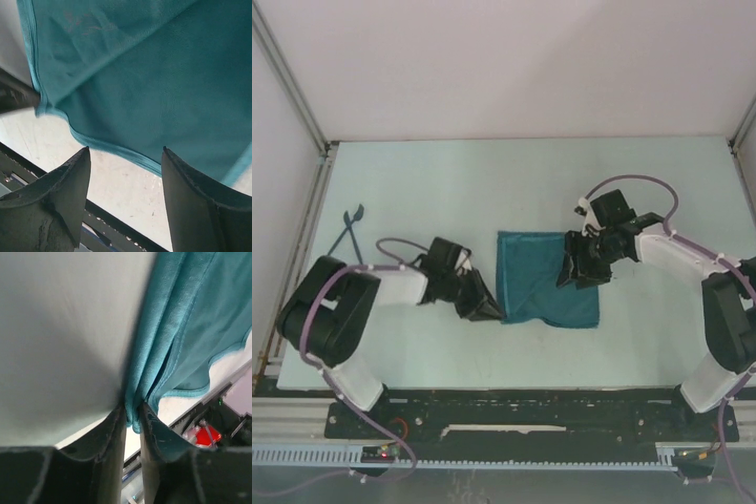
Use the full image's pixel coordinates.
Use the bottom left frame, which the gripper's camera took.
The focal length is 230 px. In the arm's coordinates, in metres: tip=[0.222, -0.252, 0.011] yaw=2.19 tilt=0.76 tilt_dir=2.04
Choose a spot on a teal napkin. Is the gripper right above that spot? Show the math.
Teal napkin: pixel (202, 315)
Spot straight below the gripper: (129, 405)
Offset right in the image: about 0.067 m
Offset up in the image: about 0.035 m
Image right, in the arm's axes = (cos(yaw), sin(yaw)) = (cos(2.19), sin(2.19)) = (-0.580, 0.814)
Image up, in the arm's axes = (-sin(yaw), cos(yaw)) = (-0.814, -0.580)
Move = offset right * image right + offset up * image up = 0.067 * (-0.580, 0.814) + 0.035 * (-0.814, -0.580) = (-0.067, 0.034) m
Goal = tip + move = (0.222, -0.252) + (-0.067, 0.034) = (0.155, -0.218) m
Distance to move = sqrt((-0.067)^2 + 0.034^2) = 0.075 m
Lined up (within 0.02 m)? 0.075 >= 0.02, so no
